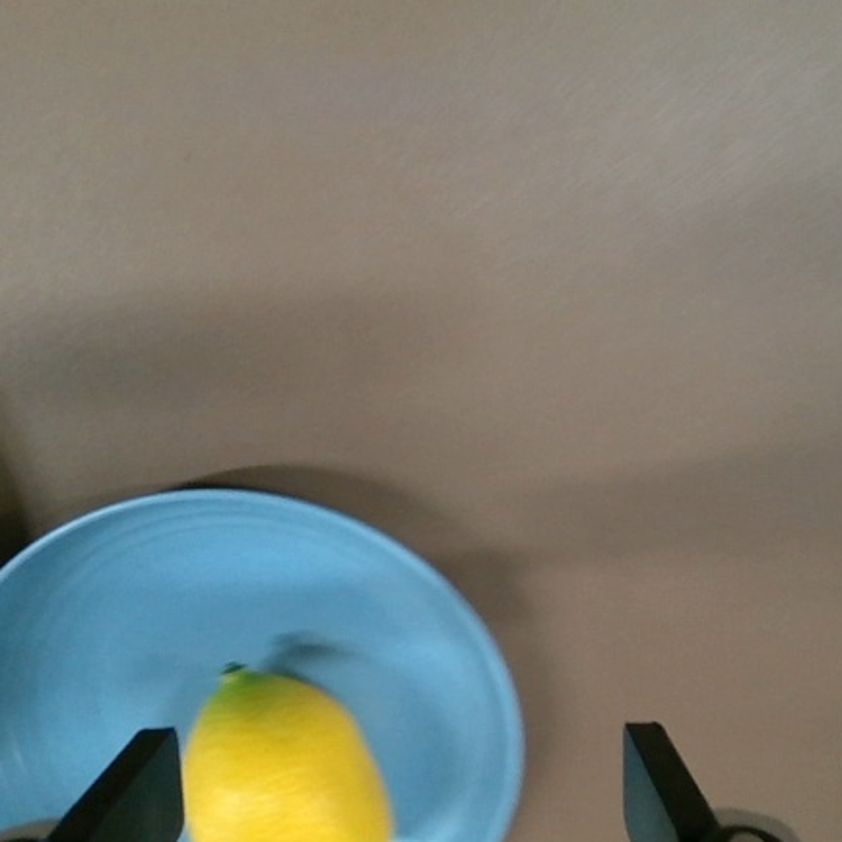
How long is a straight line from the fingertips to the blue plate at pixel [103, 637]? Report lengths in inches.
5.8
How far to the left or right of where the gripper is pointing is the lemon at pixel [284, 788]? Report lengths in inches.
1.6 to the left
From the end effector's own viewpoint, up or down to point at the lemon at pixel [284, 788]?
down
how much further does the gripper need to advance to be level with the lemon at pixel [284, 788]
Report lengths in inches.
2.3
